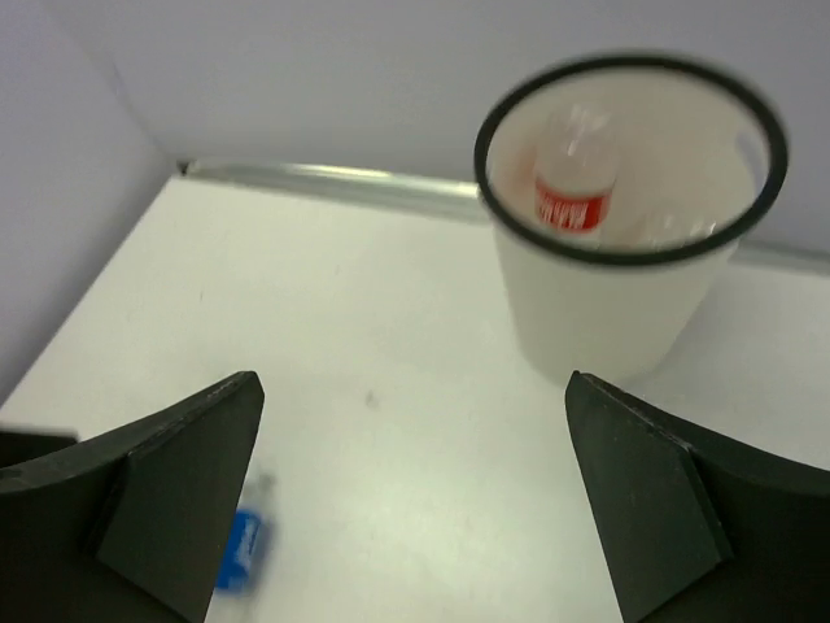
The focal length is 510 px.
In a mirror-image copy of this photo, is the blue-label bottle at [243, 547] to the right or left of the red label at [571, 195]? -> right
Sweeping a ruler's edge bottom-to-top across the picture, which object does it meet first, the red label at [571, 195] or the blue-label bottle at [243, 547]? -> the blue-label bottle
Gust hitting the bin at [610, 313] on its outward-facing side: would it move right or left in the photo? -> left
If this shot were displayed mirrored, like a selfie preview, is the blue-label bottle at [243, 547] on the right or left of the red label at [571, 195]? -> right
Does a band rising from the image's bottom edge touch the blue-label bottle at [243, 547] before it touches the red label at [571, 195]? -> yes
